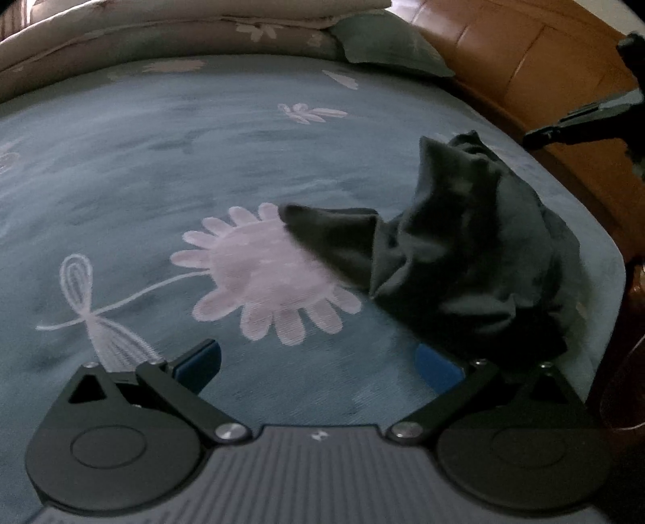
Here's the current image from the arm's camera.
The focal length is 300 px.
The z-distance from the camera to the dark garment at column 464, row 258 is 19.1 cm.
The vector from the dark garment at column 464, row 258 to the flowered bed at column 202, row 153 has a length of 28.0 cm.
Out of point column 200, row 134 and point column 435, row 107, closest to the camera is point column 200, row 134.
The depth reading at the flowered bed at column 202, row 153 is 29.7 cm.
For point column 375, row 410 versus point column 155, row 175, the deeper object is point column 155, row 175.
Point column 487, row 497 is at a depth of 3.6 cm.
